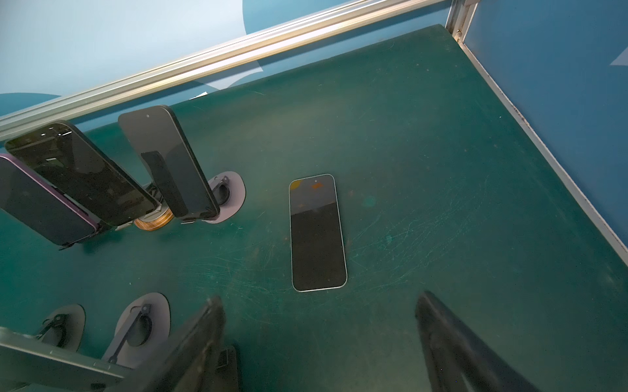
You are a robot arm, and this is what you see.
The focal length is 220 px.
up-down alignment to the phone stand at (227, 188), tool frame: down: 0.089 meters
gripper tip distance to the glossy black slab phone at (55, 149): 0.361 meters
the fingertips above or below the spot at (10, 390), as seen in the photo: above
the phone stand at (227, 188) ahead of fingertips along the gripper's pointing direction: 0.261 meters
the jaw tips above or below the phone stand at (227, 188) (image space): below
